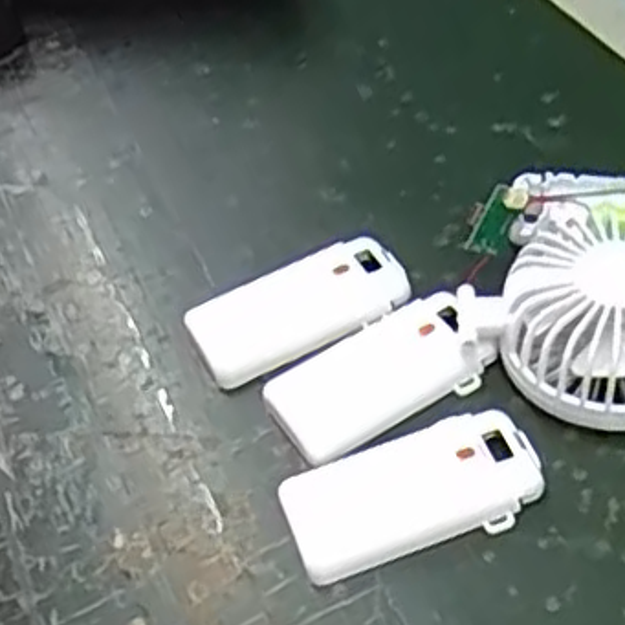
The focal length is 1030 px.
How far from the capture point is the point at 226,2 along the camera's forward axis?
2.085ft

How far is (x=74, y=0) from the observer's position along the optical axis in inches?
24.79

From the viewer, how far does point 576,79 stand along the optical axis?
1.788 ft

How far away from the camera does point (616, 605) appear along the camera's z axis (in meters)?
0.34

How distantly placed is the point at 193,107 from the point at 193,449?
23.3 centimetres

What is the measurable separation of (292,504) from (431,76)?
0.28 metres

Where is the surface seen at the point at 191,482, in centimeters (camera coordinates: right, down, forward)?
(-4.7, 6.6, 39.5)

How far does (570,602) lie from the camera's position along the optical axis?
340 mm

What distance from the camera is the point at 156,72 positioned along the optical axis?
60.5 centimetres

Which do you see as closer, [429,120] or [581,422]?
[581,422]

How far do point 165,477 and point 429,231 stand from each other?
171 millimetres

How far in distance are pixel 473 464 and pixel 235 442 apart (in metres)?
0.10

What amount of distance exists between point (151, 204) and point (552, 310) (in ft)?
0.75

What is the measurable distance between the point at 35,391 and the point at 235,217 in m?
0.13

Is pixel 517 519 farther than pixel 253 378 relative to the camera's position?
No

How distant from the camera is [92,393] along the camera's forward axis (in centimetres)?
43.3

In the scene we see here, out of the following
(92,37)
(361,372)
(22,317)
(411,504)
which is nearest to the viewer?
(411,504)

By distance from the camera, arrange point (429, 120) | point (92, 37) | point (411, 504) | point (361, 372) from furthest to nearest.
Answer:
point (92, 37)
point (429, 120)
point (361, 372)
point (411, 504)

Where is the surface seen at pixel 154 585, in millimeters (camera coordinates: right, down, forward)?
(-56, 98, 365)

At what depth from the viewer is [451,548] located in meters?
0.36

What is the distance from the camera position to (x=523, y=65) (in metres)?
0.56

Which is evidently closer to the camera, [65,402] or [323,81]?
[65,402]

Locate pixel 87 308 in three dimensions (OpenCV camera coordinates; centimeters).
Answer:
(-10.0, -0.1, 46.9)
